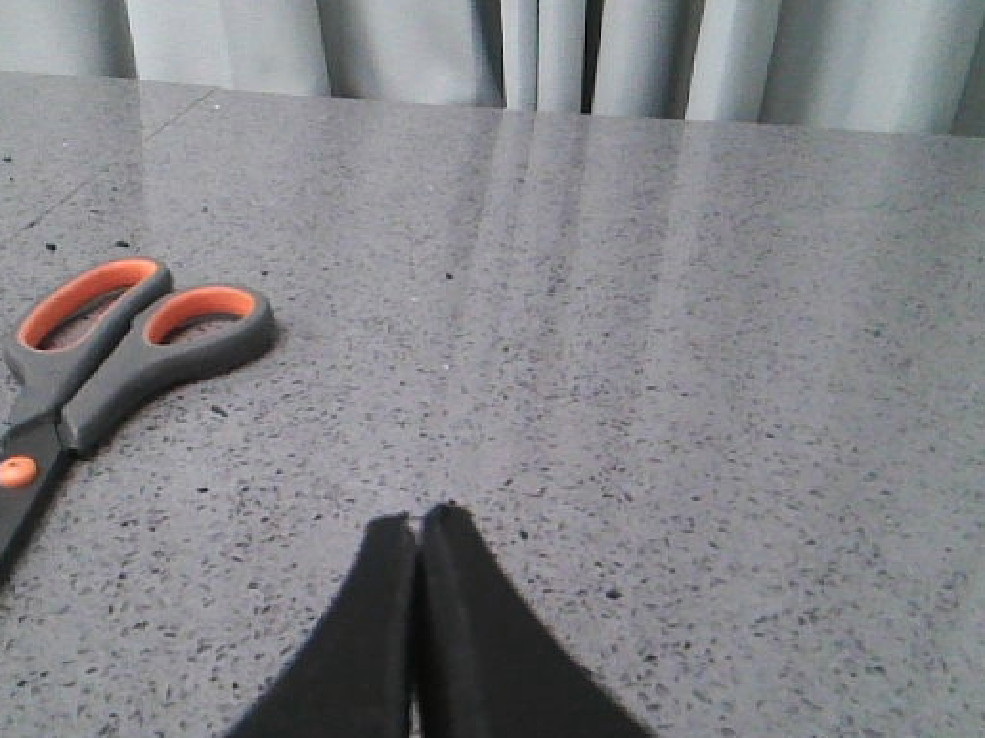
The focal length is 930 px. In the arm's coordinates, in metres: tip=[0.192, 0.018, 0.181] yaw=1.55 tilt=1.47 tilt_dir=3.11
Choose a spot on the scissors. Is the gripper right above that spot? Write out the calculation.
Scissors: at (64, 444)
Spot straight below the gripper: below the picture
Offset right in the picture ~ -0.095 m
Offset up in the picture ~ 0.125 m
Picture right, in the arm's axes = (cos(yaw), sin(yaw)) = (cos(1.55), sin(1.55)) = (0.021, 1.000)
Picture up, in the arm's axes = (-sin(yaw), cos(yaw)) = (-1.000, 0.021)
Move = offset right * picture right + offset up * picture up = -0.095 * (0.021, 1.000) + 0.125 * (-1.000, 0.021) = (-0.127, -0.092) m
Goal = tip + move = (0.192, 0.018) + (-0.127, -0.092) = (0.065, -0.074) m
Distance to move = sqrt((-0.127)**2 + (-0.092)**2) = 0.157 m
Lined up (within 0.02 m)? 0.157 >= 0.02, so no
